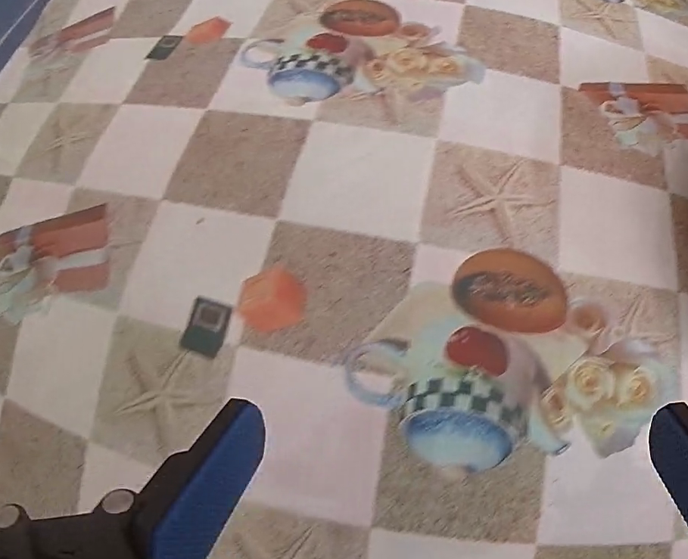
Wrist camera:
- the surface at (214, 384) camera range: 188 mm
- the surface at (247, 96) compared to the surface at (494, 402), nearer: the surface at (494, 402)
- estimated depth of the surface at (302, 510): 167 mm
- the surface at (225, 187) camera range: 224 mm
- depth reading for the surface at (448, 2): 266 mm
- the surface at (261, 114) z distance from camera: 240 mm
